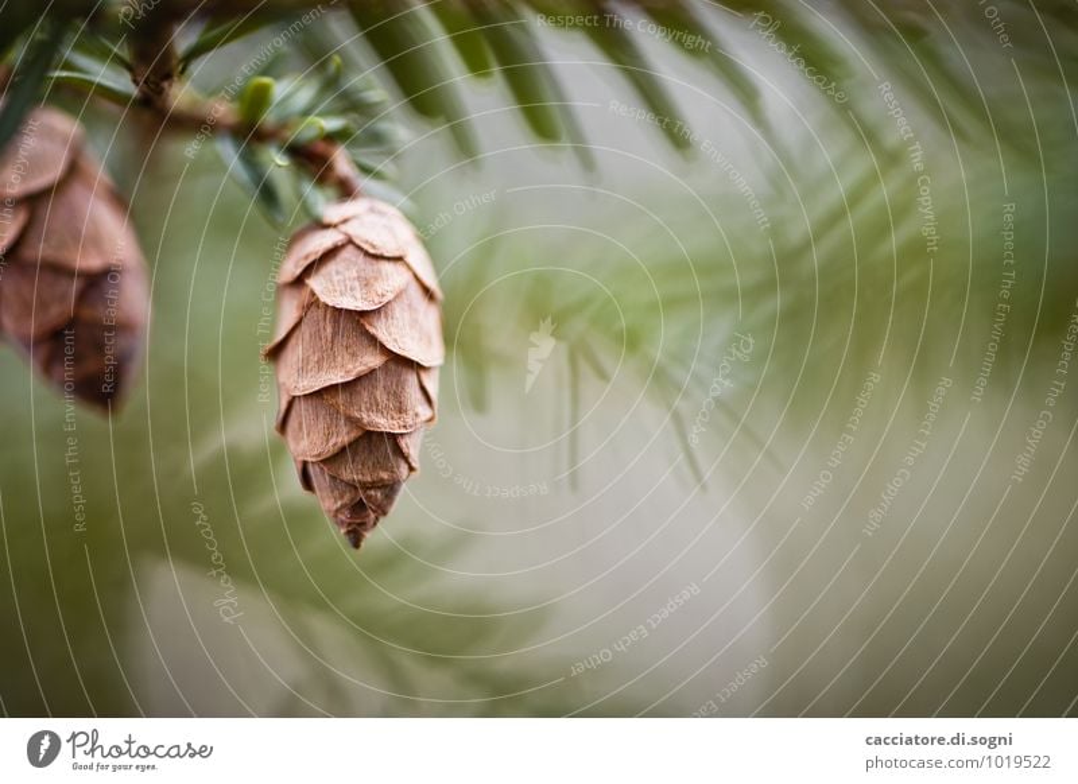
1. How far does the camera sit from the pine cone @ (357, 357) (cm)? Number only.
9.0
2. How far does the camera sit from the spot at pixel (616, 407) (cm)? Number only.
12.0
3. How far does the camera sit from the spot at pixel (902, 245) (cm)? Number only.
12.1
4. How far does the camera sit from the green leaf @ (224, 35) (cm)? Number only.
10.4
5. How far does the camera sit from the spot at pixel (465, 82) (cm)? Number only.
11.3
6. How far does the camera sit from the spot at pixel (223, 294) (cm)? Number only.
11.6
